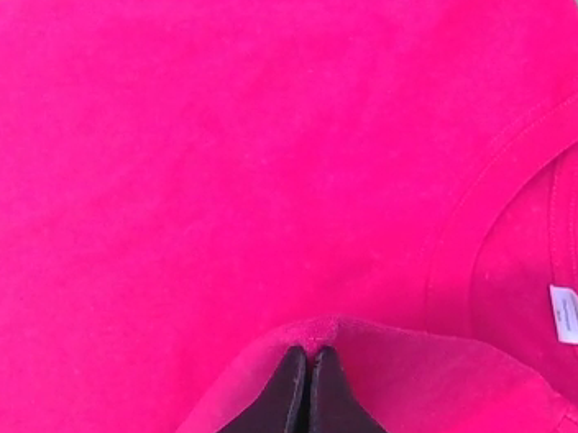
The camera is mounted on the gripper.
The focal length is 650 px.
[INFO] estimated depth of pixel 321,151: 12.3 inches
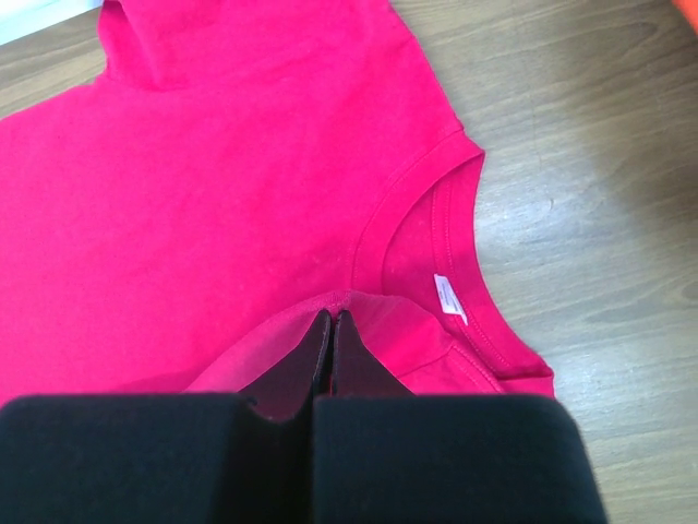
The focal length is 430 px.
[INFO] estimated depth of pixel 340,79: 11.1 inches
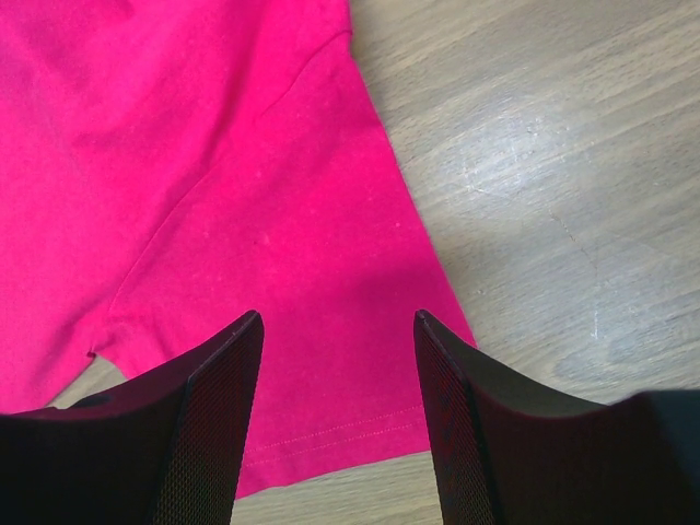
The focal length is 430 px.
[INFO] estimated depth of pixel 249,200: 8.5 inches
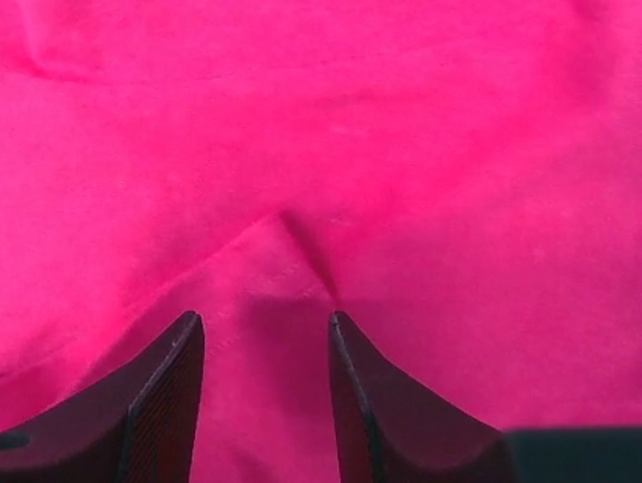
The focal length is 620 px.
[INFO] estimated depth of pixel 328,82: 6.4 inches
